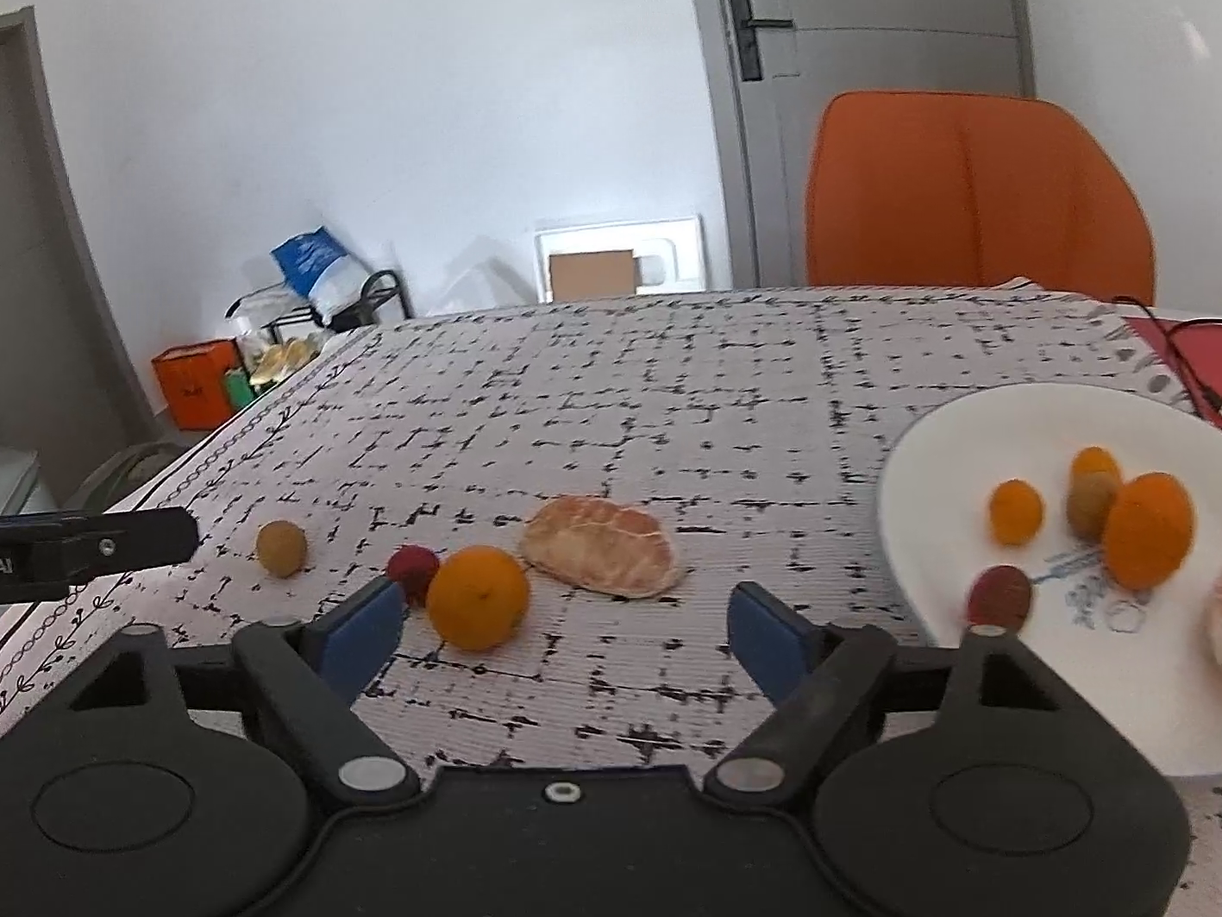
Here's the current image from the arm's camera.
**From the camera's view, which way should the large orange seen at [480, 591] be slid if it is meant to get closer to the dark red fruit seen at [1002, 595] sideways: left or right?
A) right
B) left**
A)

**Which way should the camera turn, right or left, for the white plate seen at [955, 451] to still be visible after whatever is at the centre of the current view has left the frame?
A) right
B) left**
A)

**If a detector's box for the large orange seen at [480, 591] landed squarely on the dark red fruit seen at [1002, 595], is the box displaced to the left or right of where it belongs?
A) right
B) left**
A)

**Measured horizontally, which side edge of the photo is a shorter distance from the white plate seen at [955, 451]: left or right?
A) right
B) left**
A)

